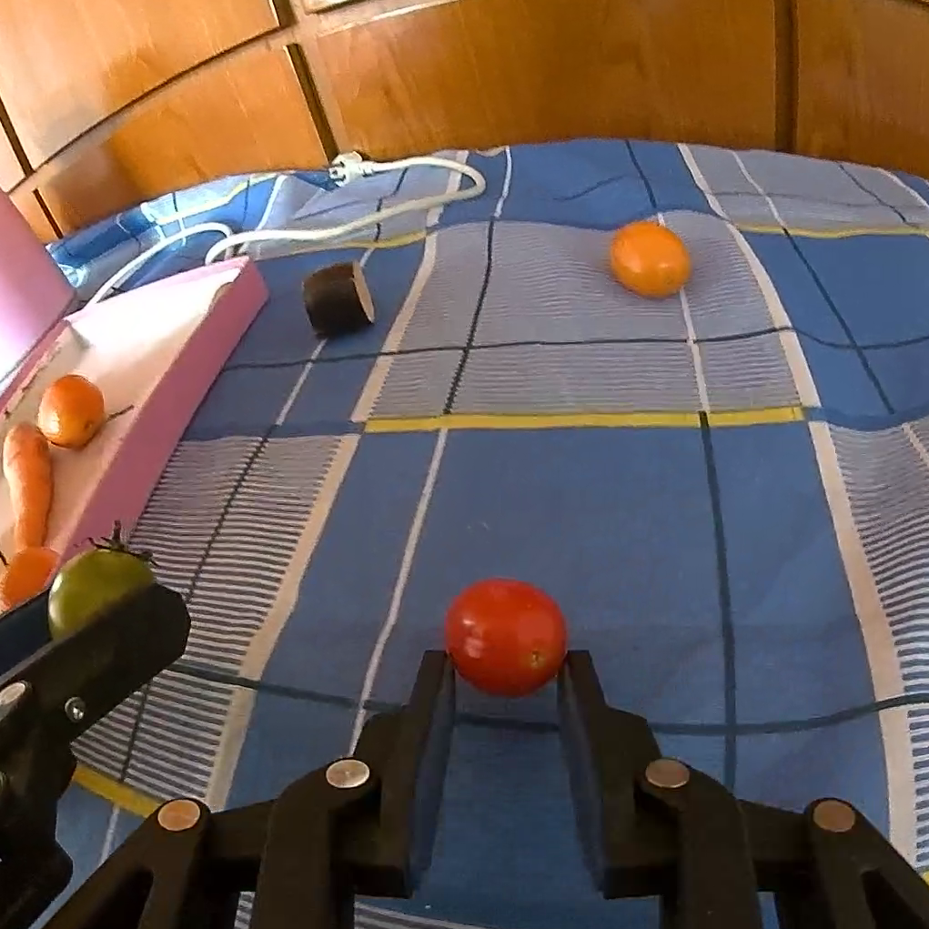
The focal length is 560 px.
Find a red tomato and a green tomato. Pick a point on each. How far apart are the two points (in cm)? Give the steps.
Red tomato: pixel (504, 627), depth ≈ 11.2 cm
Green tomato: pixel (95, 578), depth ≈ 10.3 cm
Offset across the image ≈ 9.4 cm
Depth offset = 11.2 - 10.3 = 0.9 cm
Straight-line distance = √(offset across the image² + depth offset²) = √(9.4² + 0.9²) = 9.4 cm
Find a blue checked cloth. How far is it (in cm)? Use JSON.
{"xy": [888, 511], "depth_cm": 14.5}
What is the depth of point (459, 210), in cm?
30.2
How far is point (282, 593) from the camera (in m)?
0.167
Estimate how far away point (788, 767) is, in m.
0.109
